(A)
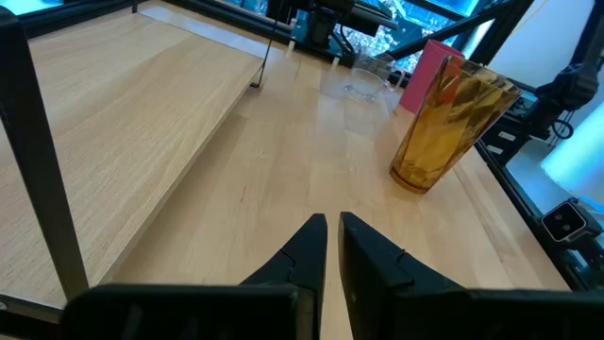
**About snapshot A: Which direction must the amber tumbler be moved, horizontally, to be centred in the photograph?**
left

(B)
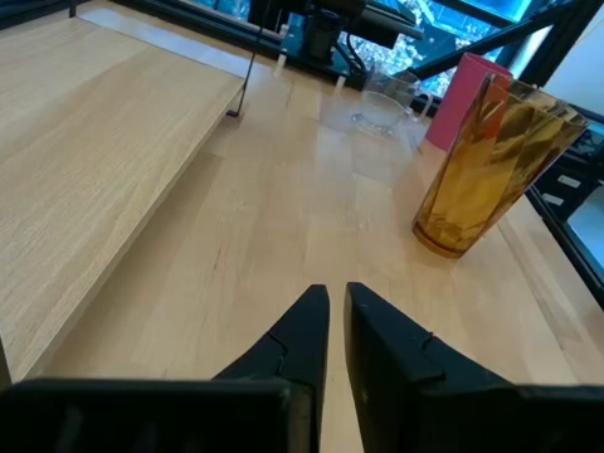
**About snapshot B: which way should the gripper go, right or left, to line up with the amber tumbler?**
right

